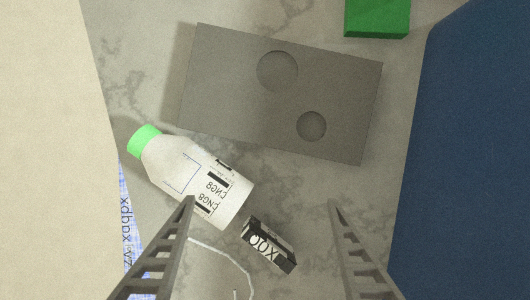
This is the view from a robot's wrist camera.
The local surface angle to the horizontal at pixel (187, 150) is 48 degrees.
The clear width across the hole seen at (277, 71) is 3.8 centimeters.
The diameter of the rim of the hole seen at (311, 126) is 2.8 centimeters.
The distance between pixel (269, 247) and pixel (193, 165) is 9.2 centimeters.
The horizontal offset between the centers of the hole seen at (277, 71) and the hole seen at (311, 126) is 5.8 centimeters.
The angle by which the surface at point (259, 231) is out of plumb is 1 degree.
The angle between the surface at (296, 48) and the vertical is 90 degrees.
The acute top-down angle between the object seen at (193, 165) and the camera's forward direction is 53 degrees.
